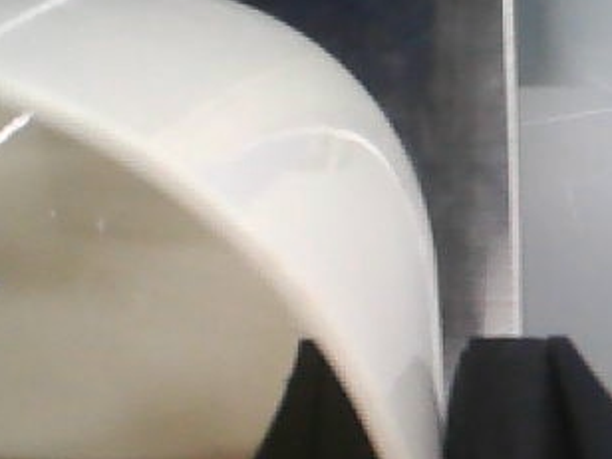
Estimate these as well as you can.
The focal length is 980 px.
Operator: The point at 98,275 further away than the spot at pixel 547,376? Yes or no?
Robot: Yes.
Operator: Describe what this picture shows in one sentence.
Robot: A close-up of a pale, glossy, curved object with a rounded rim, with dark gripper fingers at the bottom and a dark grey surface behind it.
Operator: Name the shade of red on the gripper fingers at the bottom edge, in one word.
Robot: Black
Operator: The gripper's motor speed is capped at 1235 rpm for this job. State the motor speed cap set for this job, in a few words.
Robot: 1235 rpm
Operator: Depth of the spot at pixel 227,80 from the viewer? Use cm. Tell me briefly.
Robot: Maybe 10.5 cm.
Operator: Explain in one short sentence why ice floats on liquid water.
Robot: Ice is less dense than liquid water.
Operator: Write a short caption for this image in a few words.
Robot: Gripper at a pale curved rim
